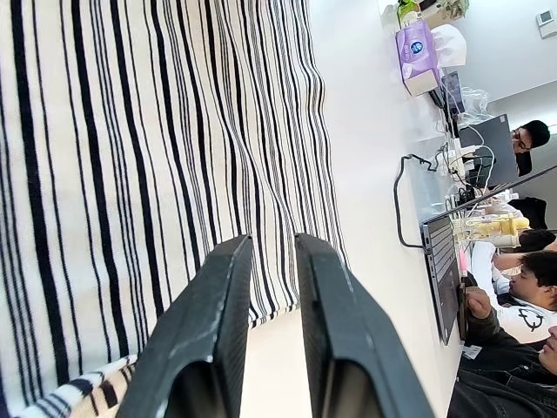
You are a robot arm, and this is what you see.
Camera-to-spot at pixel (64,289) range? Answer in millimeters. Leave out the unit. 99
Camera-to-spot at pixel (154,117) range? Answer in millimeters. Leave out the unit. 137
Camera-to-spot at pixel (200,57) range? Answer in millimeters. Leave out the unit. 165
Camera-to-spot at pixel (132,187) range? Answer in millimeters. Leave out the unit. 123
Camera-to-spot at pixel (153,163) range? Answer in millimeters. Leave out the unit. 132
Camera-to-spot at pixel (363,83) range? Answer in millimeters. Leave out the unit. 389
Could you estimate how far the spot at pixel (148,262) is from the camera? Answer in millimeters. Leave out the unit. 123
